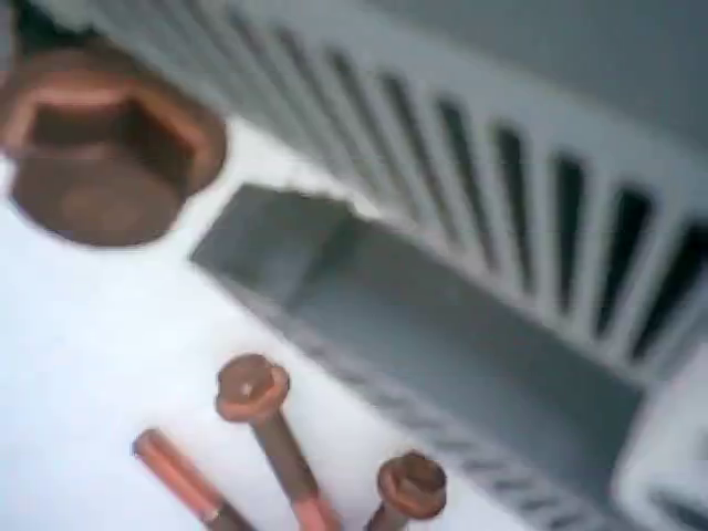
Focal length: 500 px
How far off is the surface at (459, 502) from whoever took this picture, in millimeters? Answer: About 229 mm
Find which of the surface at (160, 448) and the surface at (177, 258) lies farther from the camera. Answer: The surface at (177, 258)
Tell me the distance from the viewpoint to the surface at (31, 439). Report lengths in millimeters. Answer: About 228 mm
Checking: how far is the surface at (118, 470) from my camera right now, in millimeters? Answer: About 225 mm
From the camera, how far is the surface at (183, 486), in millimeters? Answer: About 215 mm
